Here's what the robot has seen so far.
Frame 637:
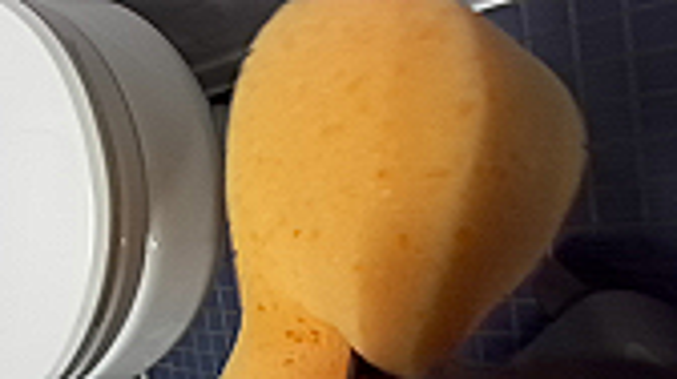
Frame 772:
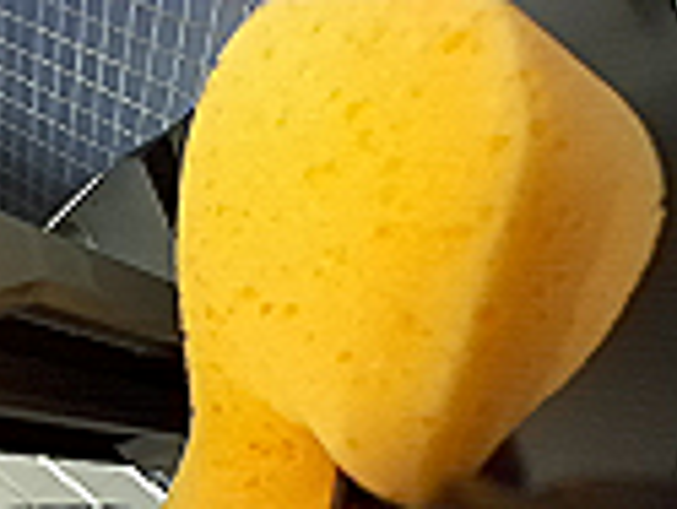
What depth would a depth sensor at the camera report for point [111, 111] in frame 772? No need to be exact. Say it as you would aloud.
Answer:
eighty-one centimetres
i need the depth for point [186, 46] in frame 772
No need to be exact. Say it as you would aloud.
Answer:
seventy-one centimetres
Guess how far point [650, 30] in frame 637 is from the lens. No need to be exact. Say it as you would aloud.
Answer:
forty centimetres
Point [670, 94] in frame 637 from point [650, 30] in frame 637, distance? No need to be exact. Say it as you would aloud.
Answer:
eight centimetres
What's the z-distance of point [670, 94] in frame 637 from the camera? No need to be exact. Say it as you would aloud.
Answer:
forty centimetres
